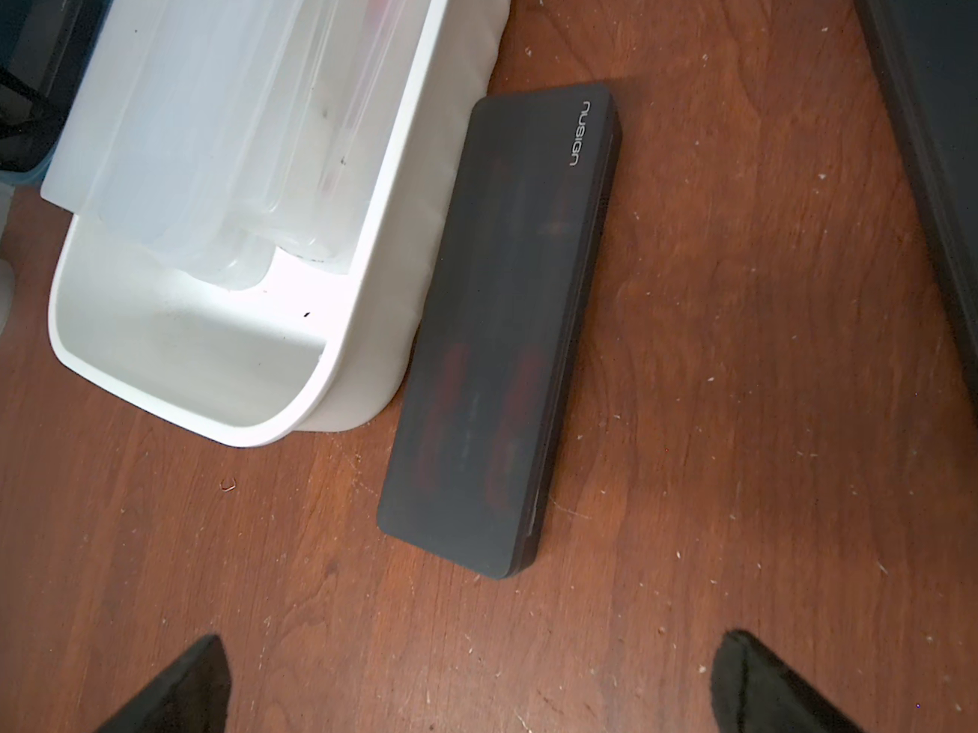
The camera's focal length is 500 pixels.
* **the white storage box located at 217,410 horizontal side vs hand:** Left.
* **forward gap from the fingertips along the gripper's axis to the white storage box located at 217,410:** 0.14 meters.
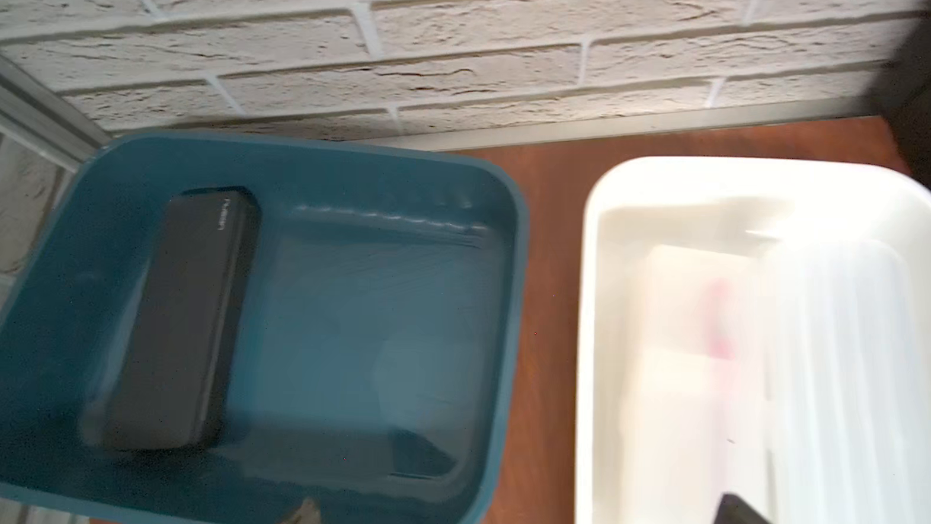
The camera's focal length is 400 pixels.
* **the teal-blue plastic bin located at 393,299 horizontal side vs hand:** Left.
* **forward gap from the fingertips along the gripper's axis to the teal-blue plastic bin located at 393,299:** 0.23 meters.
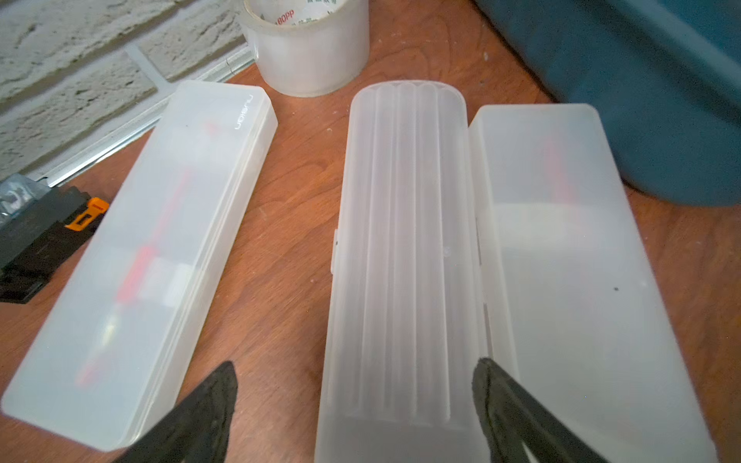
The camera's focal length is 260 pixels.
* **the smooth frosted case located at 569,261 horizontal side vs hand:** Right.
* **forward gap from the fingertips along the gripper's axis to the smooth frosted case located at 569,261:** 0.05 meters.
